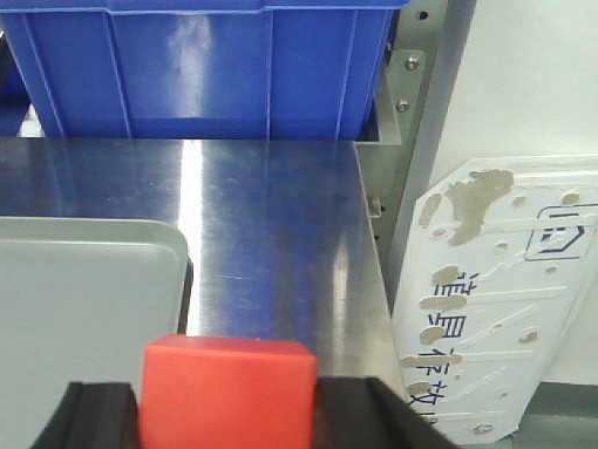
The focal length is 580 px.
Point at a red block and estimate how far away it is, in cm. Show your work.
Position in the image: (226, 432)
Endpoints: (138, 427), (311, 440)
Span in the image = √((311 - 138)² + (440 - 427)²) = 173 px
Actual span ≈ 3.2 cm
Depth = focal length × actual span / span in the image = 580 × 3.2 / 173 = 10.7 cm
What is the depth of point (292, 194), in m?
0.494
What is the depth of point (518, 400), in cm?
112.7
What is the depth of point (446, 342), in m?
1.016
